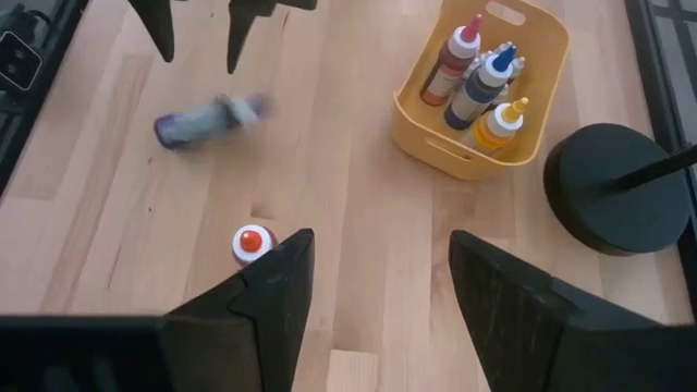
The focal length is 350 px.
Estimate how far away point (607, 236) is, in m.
0.362
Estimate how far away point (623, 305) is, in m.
0.366
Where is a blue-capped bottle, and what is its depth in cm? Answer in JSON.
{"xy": [482, 86], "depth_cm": 34.1}
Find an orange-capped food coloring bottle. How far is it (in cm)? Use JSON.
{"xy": [255, 241], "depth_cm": 24.9}
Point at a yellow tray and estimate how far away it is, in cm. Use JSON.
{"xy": [425, 136], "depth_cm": 33.4}
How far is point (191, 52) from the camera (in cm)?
40.8
